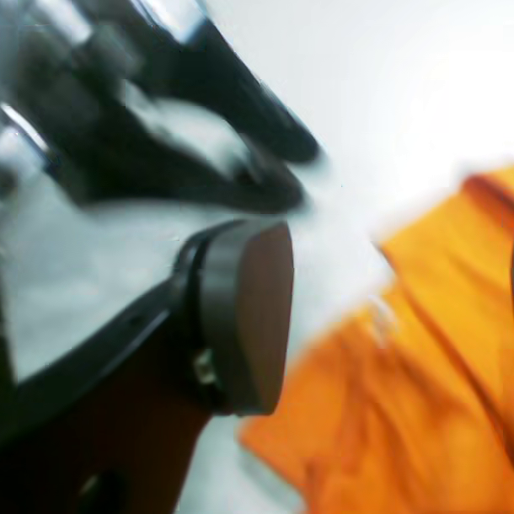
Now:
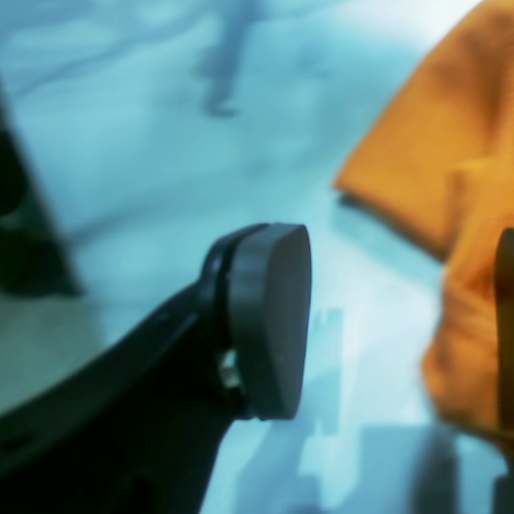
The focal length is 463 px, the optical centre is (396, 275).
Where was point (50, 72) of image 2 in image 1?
[47, 330]
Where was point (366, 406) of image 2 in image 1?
out of view
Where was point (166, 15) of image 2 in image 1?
[139, 286]
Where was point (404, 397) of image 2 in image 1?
out of view
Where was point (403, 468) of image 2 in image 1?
out of view
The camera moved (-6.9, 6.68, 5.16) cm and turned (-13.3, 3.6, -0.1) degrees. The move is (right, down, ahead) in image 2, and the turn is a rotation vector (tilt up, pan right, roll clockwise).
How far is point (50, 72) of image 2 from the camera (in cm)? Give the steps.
Same point in image 1: (47, 330)
Lens distortion: small
Without the rotation = (47, 330) rotated by (13.3, -3.6, 0.1) degrees = (-1, 221)
Parallax in y = 221 - 72 = 149 px
Pixels from centre = 221 - 275 = -54 px
Depth = (focal length × move down - pixels from centre × move ahead) / parallax = (463 × 6.68 - (-54) × 5.16) / 149 = (3092.84 - (-278.64)) / 149 = 3371.48 / 149 = 22.6 cm
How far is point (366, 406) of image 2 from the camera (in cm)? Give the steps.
Same point in image 1: out of view, so can't triangulate
Depth ≈ 17.1 cm
